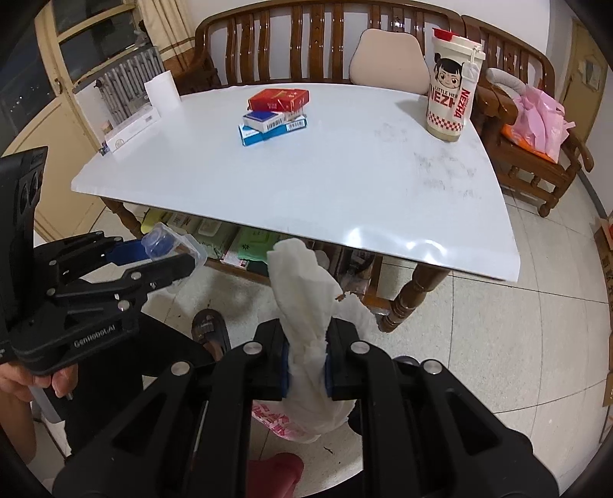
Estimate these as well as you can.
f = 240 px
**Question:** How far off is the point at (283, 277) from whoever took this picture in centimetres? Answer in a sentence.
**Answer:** That's 9.9 centimetres.

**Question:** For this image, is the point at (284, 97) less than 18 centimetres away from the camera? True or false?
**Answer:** False.

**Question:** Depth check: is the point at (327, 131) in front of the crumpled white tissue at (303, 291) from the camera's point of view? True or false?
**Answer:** False.

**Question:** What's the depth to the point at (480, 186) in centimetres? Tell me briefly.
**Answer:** Depth: 26.5 centimetres.

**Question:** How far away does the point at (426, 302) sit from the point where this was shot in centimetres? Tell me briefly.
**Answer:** Depth: 69.6 centimetres.

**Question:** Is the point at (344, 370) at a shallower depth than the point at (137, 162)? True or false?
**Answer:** True.

